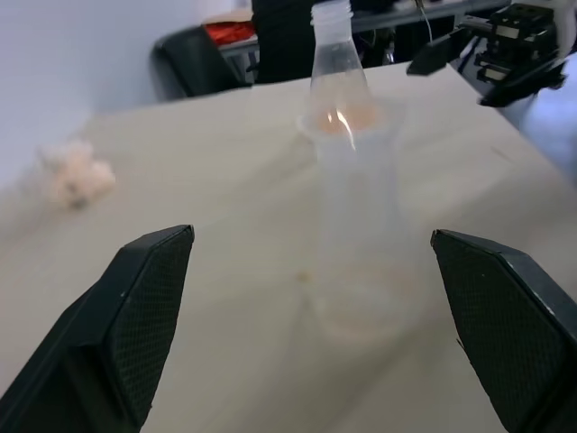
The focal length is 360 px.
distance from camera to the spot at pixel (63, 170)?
Around 20.3 in
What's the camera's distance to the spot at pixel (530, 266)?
Around 2.8 in
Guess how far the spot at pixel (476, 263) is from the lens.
Around 3.1 in
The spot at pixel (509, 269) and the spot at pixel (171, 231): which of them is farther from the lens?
The spot at pixel (171, 231)
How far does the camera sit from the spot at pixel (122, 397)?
Around 2.4 in
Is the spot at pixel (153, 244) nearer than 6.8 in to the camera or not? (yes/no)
Yes
